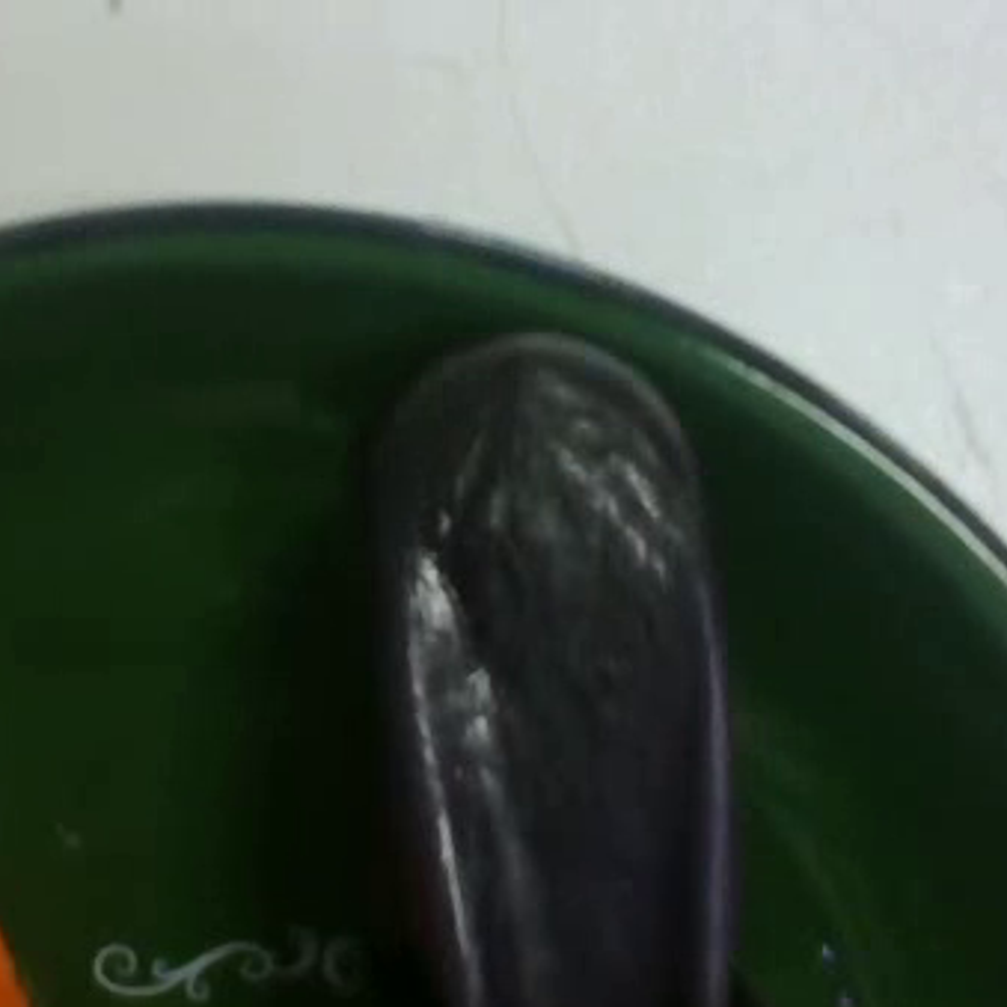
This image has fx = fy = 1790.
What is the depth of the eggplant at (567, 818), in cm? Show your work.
Real span ≈ 3.0 cm
Edges: (399, 832), (731, 806)
Span in pixels = √((731 - 399)² + (832 - 806)²) = 333 px
Distance = focal length × real span / span in pixels = 1790 × 3.0 / 333 = 16.1 cm
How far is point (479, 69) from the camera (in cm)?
24.7
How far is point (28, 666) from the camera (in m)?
0.23
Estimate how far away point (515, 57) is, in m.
0.25
